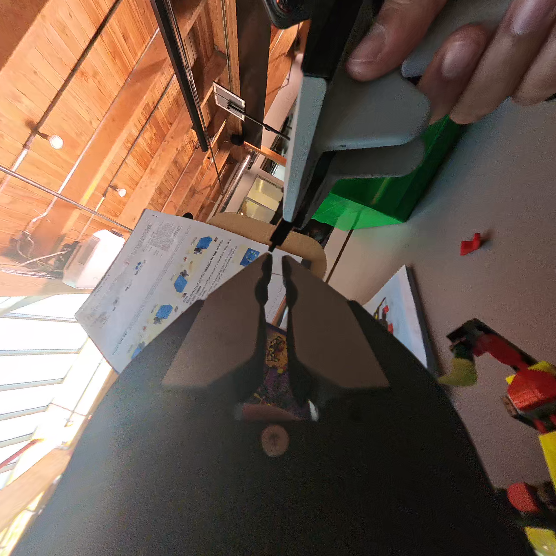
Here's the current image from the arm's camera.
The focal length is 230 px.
[request] Guess how far point [246, 44] is from the lens.
[reply] 163.6 inches
[request] Guess how far the green bin located at [376, 204] is from the lens.
[reply] 10.4 inches
[request] Guess how far the half-built model located at [526, 391] is from the lens.
[reply] 3.5 inches
[request] Guess how far point [208, 393] is from the lens.
[reply] 2.5 inches
[request] Guess how far point [516, 483] is from the lens.
[reply] 3.4 inches
[request] Guess how far point [342, 289] is from the lens.
[reply] 14.7 inches
